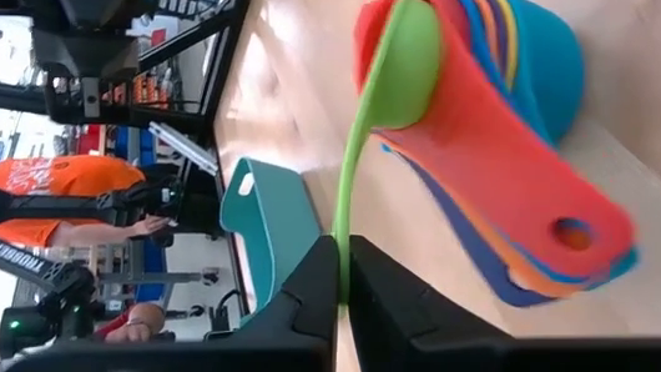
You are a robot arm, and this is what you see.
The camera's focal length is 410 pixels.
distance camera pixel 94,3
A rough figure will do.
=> approx. 20cm
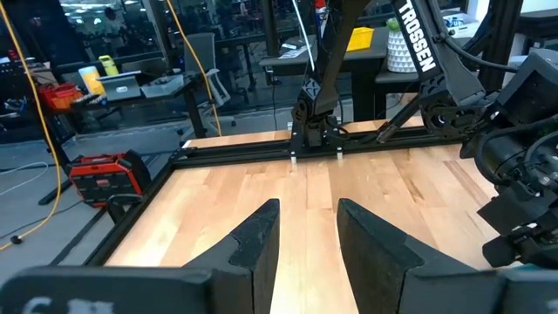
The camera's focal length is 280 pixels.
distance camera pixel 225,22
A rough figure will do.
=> approx. 325cm
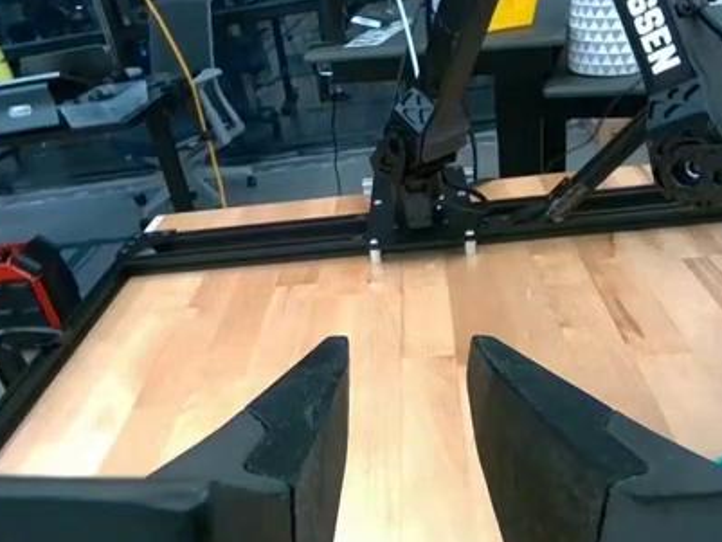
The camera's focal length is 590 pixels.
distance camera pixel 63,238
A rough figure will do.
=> approx. 284cm
